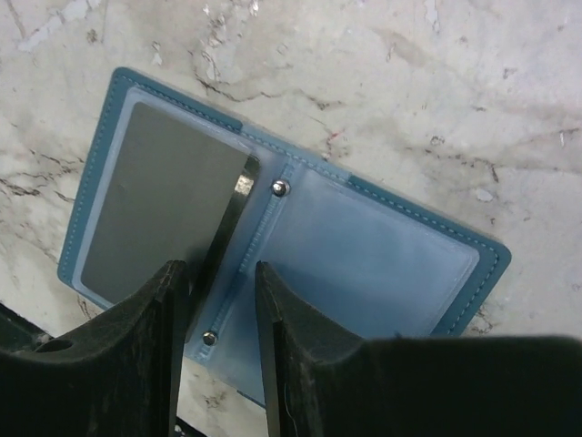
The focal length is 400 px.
What distance lies between the card holder at (394, 269) and the tips of the gripper? Reply in plain English.
The distance from the fingertips to the card holder at (394, 269) is 6.3 cm.
